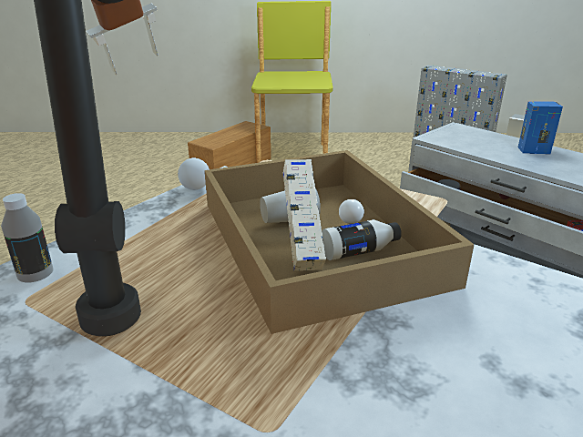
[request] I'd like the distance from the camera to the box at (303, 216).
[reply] roughly 793 millimetres
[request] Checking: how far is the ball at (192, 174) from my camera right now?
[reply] roughly 1016 millimetres
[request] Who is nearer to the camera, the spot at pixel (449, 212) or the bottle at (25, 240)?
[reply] the bottle at (25, 240)
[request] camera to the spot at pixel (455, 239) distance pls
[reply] roughly 741 millimetres
